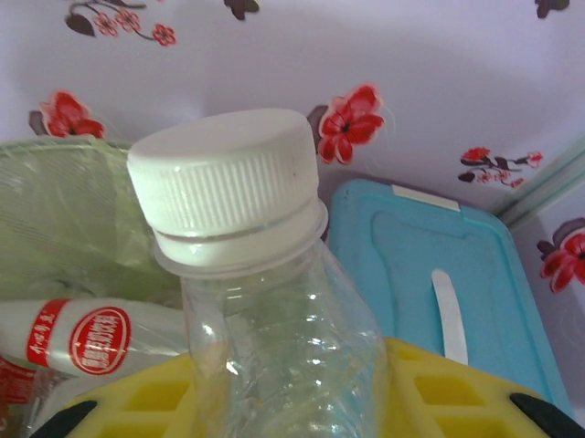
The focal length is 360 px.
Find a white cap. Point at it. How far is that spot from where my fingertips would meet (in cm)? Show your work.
Where the fingertips would meet: at (301, 358), depth ~ 9.3 cm
White cap: at (226, 182), depth ~ 6.6 cm
Forward = object depth - fingertip depth = 6.6 - 9.3 = -2.7 cm
Right of the fingertips ~ -1.4 cm
Down from the fingertips ~ -4.3 cm
Straight-line distance = sqrt(forward**2 + right**2 + down**2) = sqrt((-2.7)**2 + (-1.4)**2 + (-4.3)**2) = 5.3 cm
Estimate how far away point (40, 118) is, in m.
0.419
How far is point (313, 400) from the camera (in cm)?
7.6
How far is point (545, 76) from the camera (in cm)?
36.4
